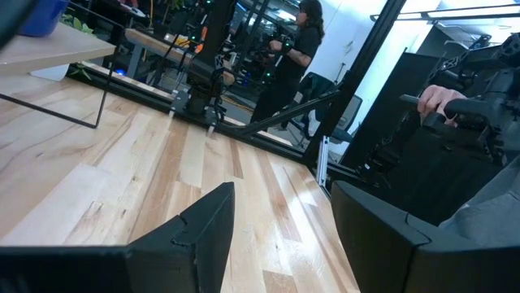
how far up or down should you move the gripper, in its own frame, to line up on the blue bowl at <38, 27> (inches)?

up by 3.3 in

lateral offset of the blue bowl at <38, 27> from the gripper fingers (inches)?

left by 9.8 in

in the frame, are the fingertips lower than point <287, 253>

no

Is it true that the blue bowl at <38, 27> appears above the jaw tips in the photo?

yes

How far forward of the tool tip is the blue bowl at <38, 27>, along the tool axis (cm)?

20.8 cm

